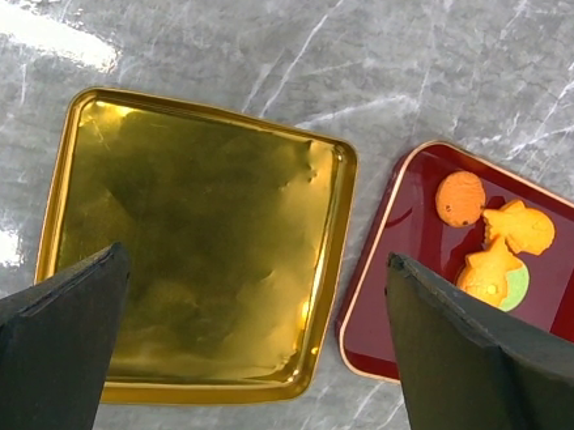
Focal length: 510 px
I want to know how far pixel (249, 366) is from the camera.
337 mm
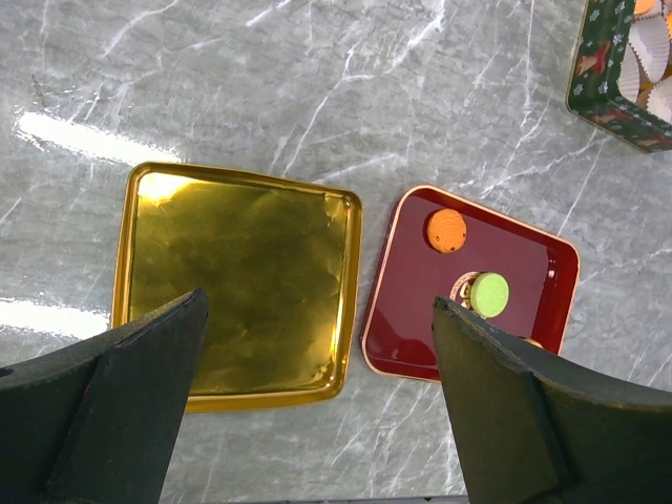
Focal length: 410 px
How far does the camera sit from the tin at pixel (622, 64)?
400 mm
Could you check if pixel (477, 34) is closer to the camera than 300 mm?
nope
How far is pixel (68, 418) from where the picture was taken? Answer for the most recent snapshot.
74 mm
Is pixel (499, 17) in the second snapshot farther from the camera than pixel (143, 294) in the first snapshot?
yep
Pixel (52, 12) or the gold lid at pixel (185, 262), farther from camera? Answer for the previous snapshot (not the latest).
the gold lid at pixel (185, 262)
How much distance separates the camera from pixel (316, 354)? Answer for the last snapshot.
345 mm
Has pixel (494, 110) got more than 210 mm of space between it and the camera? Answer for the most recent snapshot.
yep
